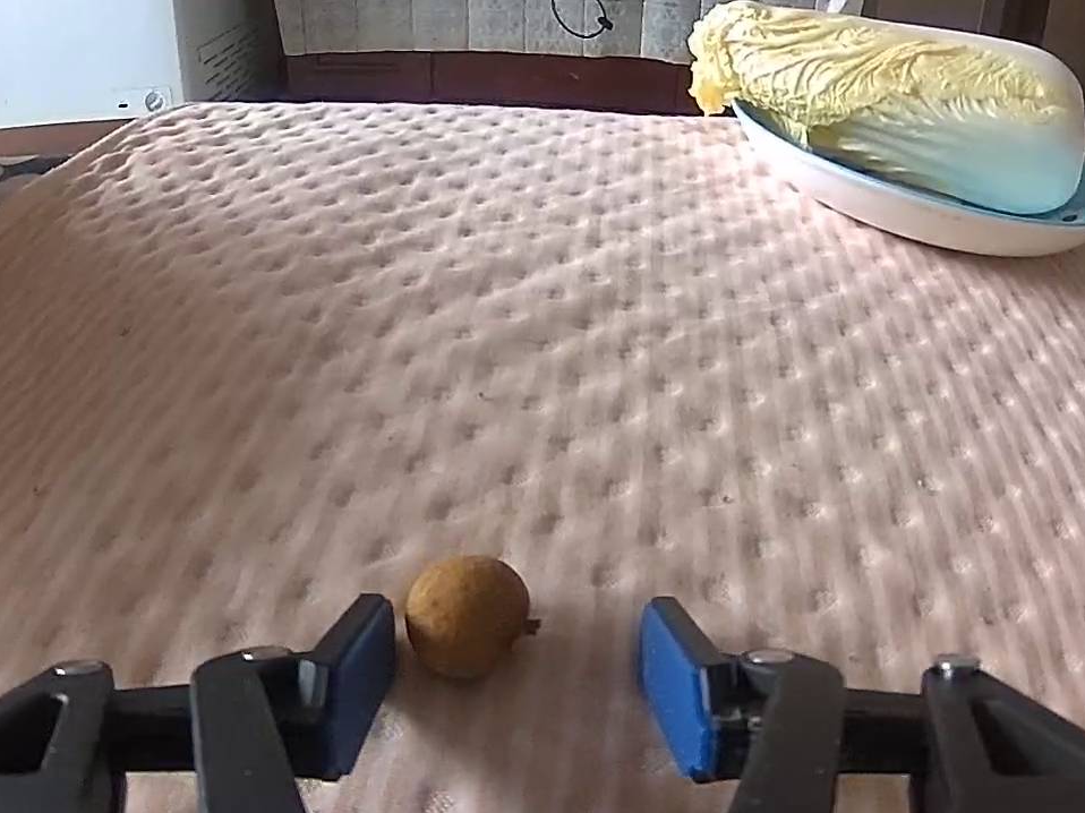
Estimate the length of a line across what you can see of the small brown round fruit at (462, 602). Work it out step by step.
Physical size ≈ 2.5 cm
Opposite edges: (448, 557), (487, 676)
Size in pixels = √((487 − 448)² + (676 − 557)²) = 125 px
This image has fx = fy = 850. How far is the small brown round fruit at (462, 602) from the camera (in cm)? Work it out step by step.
Distance from the camera = focal length × physical size ÷ size in pixels = 850 × 2.5 ÷ 125 = 17.0 cm
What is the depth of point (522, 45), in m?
1.602
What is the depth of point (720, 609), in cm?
18.0
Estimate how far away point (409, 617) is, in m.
0.160
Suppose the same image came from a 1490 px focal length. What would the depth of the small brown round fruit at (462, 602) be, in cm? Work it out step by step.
Distance from the camera = focal length × physical size ÷ size in pixels = 1490 × 2.5 ÷ 125 = 29.8 cm
